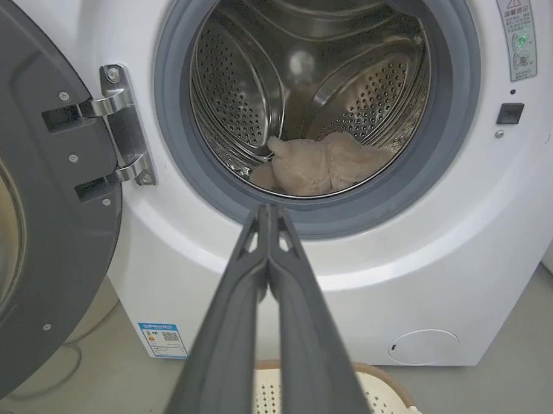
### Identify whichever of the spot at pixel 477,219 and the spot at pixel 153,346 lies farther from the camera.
The spot at pixel 153,346 is deeper.

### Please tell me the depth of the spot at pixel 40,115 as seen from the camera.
Roughly 247 mm.

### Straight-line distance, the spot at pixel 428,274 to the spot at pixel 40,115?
Close to 474 mm.

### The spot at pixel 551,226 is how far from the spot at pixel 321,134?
Straight line: 458 mm.

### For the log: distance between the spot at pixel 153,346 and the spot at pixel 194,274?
I get 231 mm.

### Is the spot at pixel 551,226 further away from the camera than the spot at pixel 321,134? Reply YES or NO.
NO

